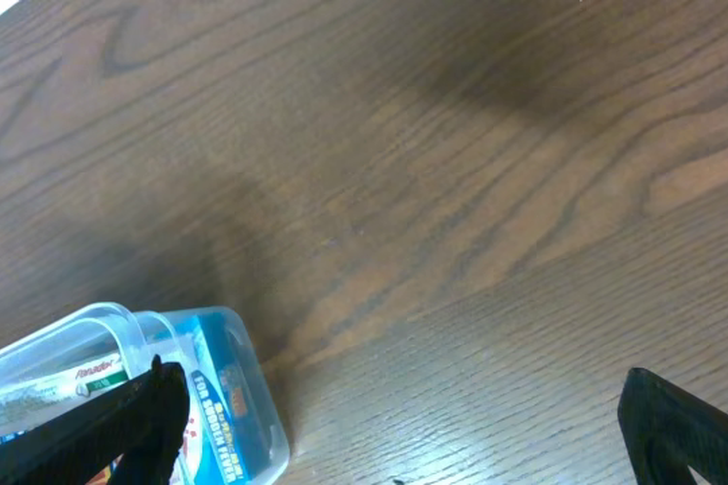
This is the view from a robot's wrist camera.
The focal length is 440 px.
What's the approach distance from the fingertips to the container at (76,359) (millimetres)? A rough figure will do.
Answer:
101 mm.
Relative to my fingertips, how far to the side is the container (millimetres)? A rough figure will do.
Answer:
166 mm to the left.
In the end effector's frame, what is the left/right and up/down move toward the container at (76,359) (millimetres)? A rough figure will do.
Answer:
166 mm to the left / 74 mm down.
